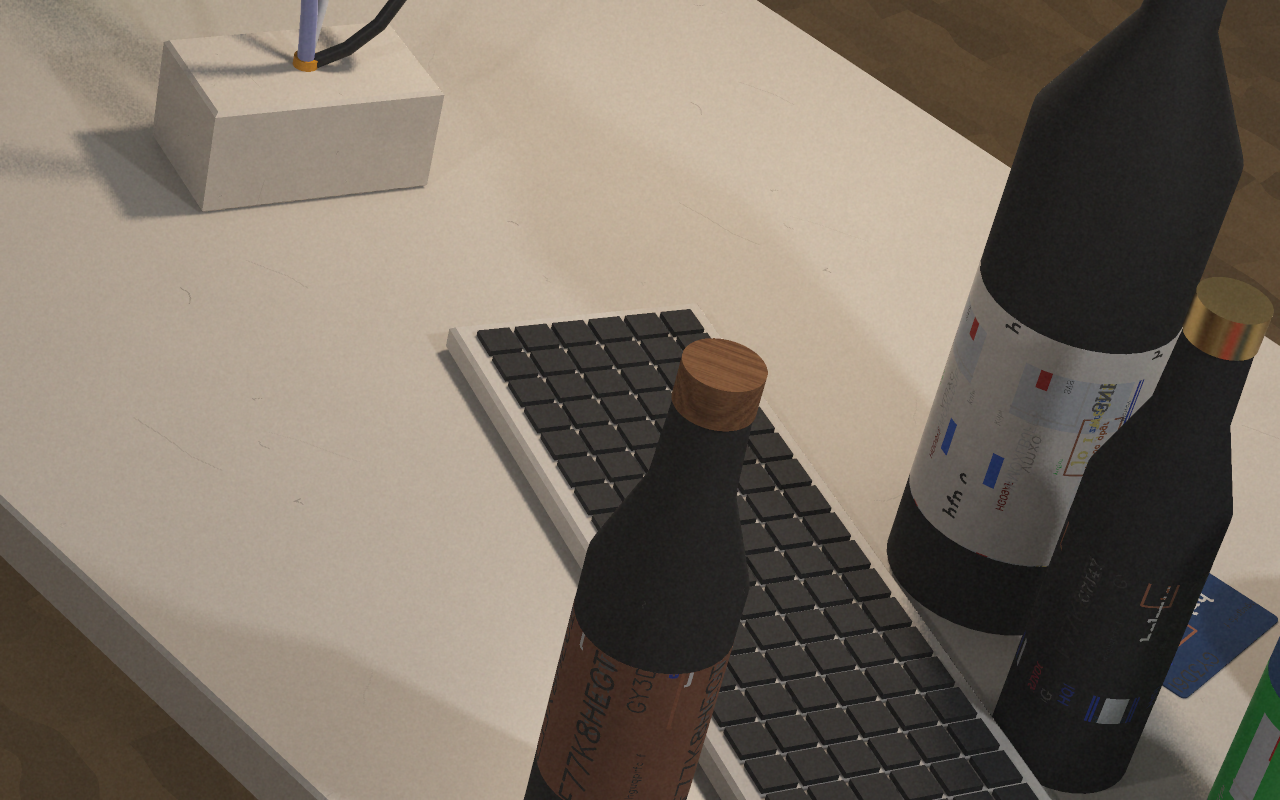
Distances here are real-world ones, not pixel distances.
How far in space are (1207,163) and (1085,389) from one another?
0.110 metres

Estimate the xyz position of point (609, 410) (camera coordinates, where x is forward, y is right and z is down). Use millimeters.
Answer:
(1336, -14, 5)

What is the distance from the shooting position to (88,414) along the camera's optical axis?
1.286 meters

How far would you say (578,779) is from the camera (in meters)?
1.091

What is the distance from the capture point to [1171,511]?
113.6cm

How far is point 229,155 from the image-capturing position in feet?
4.621

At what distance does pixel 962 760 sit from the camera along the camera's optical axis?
1.198 meters

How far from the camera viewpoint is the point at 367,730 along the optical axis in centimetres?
116.6

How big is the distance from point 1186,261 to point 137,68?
589mm

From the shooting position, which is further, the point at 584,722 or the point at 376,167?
the point at 376,167

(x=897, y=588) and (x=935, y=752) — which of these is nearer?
(x=935, y=752)

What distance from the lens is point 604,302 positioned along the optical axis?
1.433 meters

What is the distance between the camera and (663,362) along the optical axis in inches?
54.24

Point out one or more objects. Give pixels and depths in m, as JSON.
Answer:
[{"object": "keyboard", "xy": [817, 585], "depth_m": 1.268}]

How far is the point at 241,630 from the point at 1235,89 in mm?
2482

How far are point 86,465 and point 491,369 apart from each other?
19.4cm

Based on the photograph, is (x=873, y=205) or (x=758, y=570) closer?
(x=758, y=570)

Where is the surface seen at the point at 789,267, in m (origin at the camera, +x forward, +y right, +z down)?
(1.491, 0.075, -0.067)
